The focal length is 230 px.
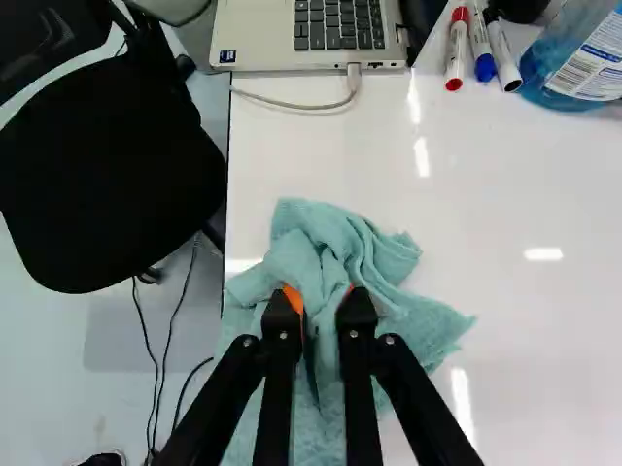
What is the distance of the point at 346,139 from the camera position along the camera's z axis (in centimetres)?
23.9

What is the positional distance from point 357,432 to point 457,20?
16.02 inches

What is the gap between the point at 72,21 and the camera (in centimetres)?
43.2

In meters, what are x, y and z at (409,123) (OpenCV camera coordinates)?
(0.096, -0.125, 0.244)

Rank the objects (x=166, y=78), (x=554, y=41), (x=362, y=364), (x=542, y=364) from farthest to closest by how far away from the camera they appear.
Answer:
1. (x=166, y=78)
2. (x=554, y=41)
3. (x=542, y=364)
4. (x=362, y=364)

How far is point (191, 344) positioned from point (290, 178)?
963mm

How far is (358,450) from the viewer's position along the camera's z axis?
79mm

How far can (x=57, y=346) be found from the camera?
0.927 metres

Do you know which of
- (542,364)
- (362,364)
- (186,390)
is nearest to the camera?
(362,364)

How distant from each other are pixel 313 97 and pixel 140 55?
0.525 m

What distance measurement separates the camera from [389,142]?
0.239m

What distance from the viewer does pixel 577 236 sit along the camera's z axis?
214mm

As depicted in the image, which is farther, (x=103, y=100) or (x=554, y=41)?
(x=103, y=100)

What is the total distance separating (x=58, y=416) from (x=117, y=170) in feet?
3.644

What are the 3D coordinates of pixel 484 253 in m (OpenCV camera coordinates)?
(0.152, 0.011, 0.211)

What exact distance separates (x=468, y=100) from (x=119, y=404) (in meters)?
1.370

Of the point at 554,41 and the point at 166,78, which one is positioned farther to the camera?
the point at 166,78

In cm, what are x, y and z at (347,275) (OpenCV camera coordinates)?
(1.9, 2.2, 15.2)

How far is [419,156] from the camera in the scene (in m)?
0.235

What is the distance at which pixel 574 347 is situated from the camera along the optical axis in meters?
0.191

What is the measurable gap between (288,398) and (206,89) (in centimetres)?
150.1

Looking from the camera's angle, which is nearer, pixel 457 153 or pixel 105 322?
pixel 457 153

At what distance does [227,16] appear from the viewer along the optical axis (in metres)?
0.266
